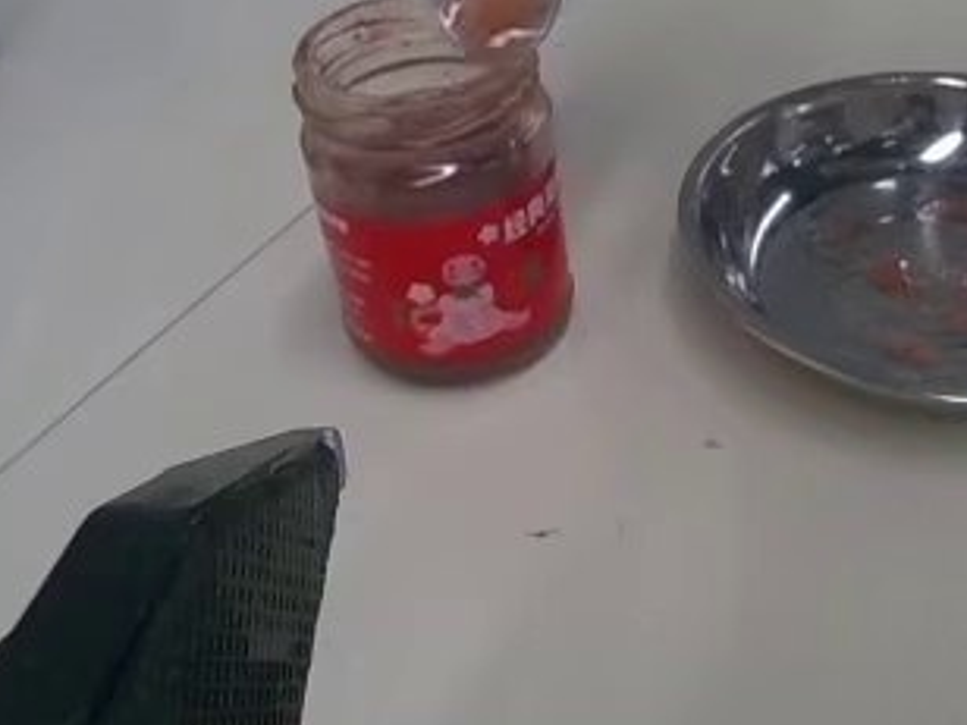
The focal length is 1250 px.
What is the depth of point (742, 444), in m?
0.288
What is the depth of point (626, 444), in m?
0.289
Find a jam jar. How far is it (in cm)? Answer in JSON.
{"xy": [425, 136], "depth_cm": 26.1}
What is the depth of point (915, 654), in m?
0.243
